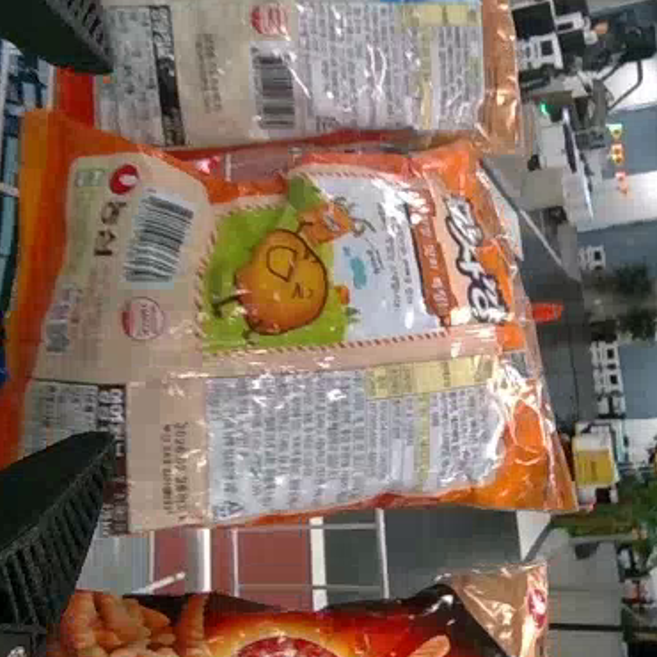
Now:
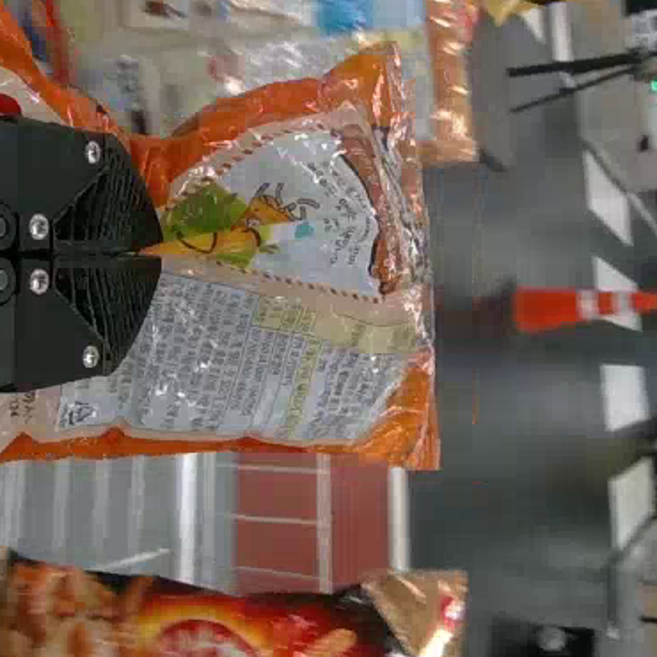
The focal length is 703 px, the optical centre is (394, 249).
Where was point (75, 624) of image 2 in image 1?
[133, 655]
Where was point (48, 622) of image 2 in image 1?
[97, 656]
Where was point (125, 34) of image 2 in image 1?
out of view
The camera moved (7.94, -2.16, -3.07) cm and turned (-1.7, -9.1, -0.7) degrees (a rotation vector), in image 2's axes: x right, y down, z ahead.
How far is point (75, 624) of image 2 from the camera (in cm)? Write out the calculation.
Same point in image 1: (133, 655)
Lens distortion: too large to triangulate
Depth by eye ≈ 28.6 cm
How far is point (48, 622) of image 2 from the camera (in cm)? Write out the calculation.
Same point in image 1: (97, 656)
Lens distortion: too large to triangulate
Depth by eye ≈ 28.6 cm
